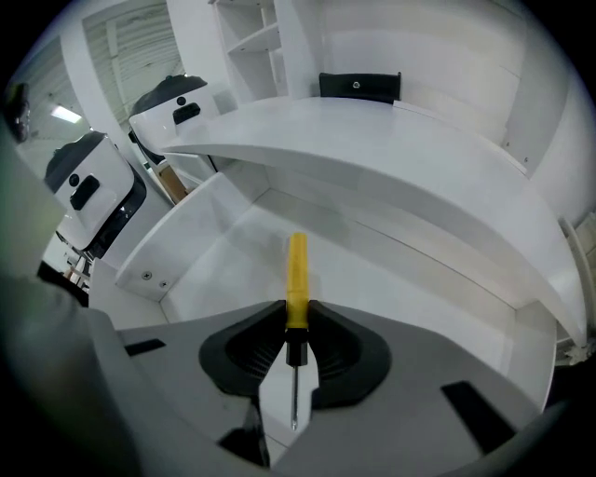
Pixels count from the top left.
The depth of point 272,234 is 194 millimetres.
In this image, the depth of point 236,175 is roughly 185 millimetres.
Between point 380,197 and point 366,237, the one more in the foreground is point 380,197.
